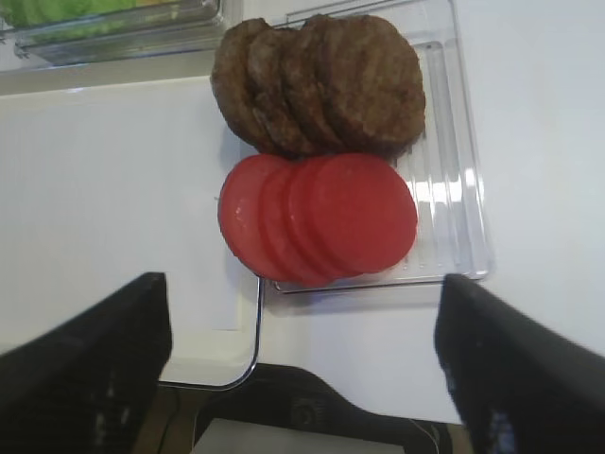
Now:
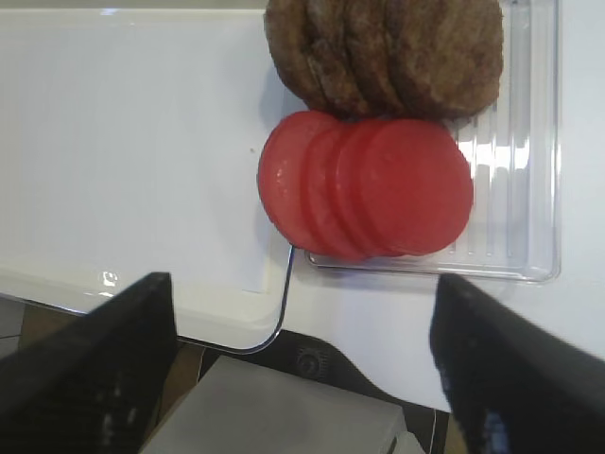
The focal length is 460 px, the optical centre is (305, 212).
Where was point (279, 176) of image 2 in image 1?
[238, 213]
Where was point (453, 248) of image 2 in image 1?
[406, 263]
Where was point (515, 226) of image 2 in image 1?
[457, 237]
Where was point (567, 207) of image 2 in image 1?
[499, 214]
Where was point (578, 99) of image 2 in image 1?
[493, 121]
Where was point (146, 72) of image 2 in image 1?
[112, 140]
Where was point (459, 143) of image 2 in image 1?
[398, 169]
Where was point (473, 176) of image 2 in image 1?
[414, 198]
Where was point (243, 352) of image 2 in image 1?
[223, 388]
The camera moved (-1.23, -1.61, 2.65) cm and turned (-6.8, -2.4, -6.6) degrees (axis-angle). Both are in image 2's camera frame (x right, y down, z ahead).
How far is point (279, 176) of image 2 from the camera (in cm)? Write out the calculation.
Same point in image 1: (238, 213)
Lens distortion: small
Corrected for the turn = (238, 213) rotated by (6.8, 2.4, 6.6) degrees = (261, 152)
Disparity in y = 152 - 176 = -24 px
Pixels from centre = 152 - 212 = -60 px
Depth = (focal length * move down - pixels from centre * move ahead) / disparity = (460 * (-1.61) - (-60) * 2.65) / (-24) = (-740.6 - (-159)) / (-24) = -581.6 / (-24) = 24.2 cm
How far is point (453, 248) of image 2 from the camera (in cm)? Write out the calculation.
Same point in image 1: (406, 263)
Lens distortion: small
Corrected for the turn = (406, 263) rotated by (6.8, 2.4, 6.6) degrees = (422, 221)
Disparity in x = 422 - 453 = -31 px
Pixels from centre = 422 - 305 = 117 px
Depth = (focal length * move right - pixels from centre * move ahead) / disparity = (460 * (-1.23) - 117 * 2.65) / (-31) = (-565.8 - 310.05) / (-31) = -875.85 / (-31) = 28.3 cm
